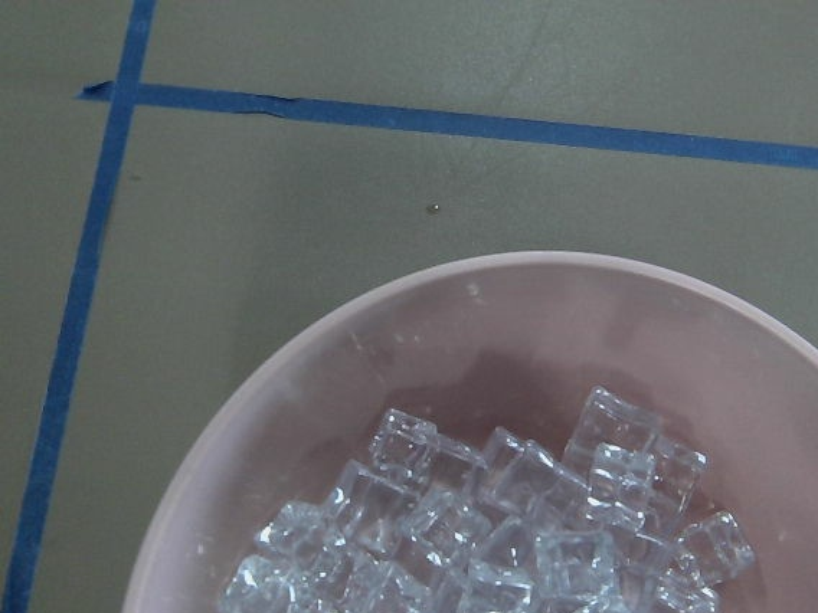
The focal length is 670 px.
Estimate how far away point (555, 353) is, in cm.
21.5
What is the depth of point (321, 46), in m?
0.289
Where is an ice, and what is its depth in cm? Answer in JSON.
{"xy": [717, 546], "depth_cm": 22.4}
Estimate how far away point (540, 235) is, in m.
0.276
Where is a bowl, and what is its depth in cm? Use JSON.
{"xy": [481, 344], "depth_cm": 21.0}
